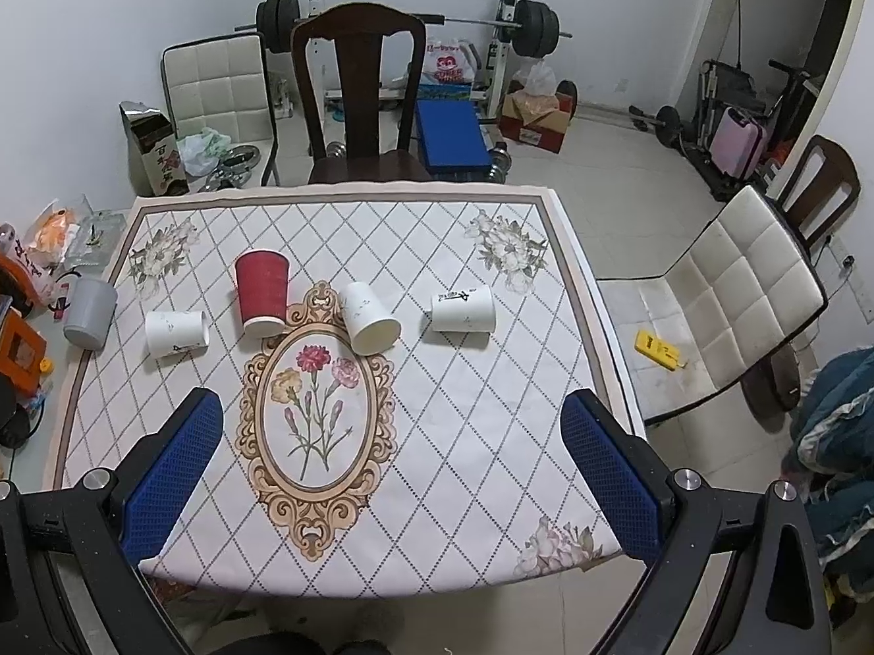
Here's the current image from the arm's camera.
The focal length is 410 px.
Query: To increase the gap between the white cup @ <174, 332> and the white padded chair @ <717, 308> by moving only the white cup @ <174, 332>, do I sweep it right or left in the image?
Result: left
Query: If the robot finishes with the red cup @ <261, 291> and moves on to the grey cup @ <89, 312>, is its sideways motion in the image to the left or right?
Result: left
Query: Splitting the picture with one vertical line so the white padded chair @ <717, 308> and the red cup @ <261, 291> land on different sides, which side gets the red cup @ <261, 291>: right or left?
Result: left
Query: Which side should I shove the white cup @ <174, 332> from, right or left, so it slides out of the frame across the closer side edge?
Result: right
